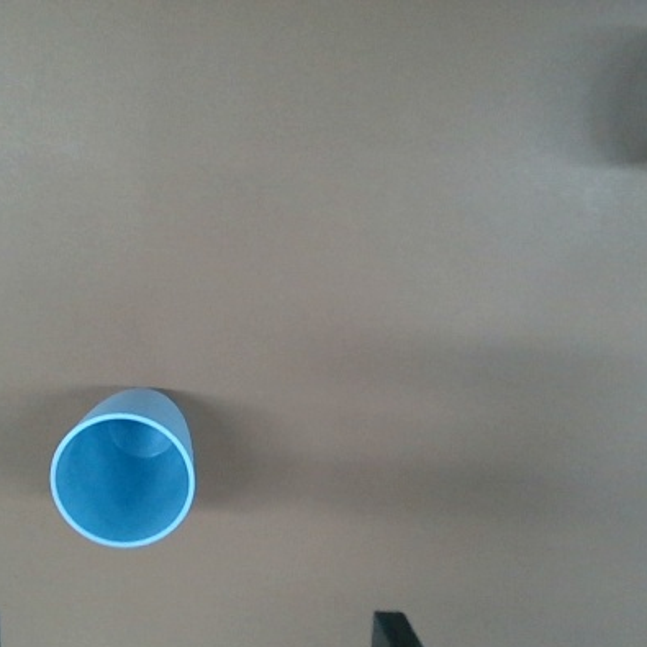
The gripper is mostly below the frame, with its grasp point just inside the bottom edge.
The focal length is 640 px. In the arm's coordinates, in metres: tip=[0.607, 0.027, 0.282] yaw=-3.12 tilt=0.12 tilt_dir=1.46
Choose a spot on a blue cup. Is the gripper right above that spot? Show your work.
Blue cup: at (122, 467)
Going straight down, the gripper lands at: (219, 386)
Error right in the image ~ -0.067 m
Error up in the image ~ -0.053 m
Image right, in the arm's axes = (cos(yaw), sin(yaw)) = (cos(-3.12), sin(-3.12)) = (-1.000, -0.022)
Image up, in the arm's axes = (-sin(yaw), cos(yaw)) = (0.022, -1.000)
Move = error right * image right + error up * image up = -0.067 * (-1.000, -0.022) + (-0.053) * (0.022, -1.000) = (0.066, 0.054) m
New position = tip + move = (0.607, 0.027) + (0.066, 0.054) = (0.673, 0.081) m
Distance to move = sqrt(0.066**2 + 0.054**2) = 0.085 m
Lined up (within 0.02 m)? 0.085 >= 0.02, so no
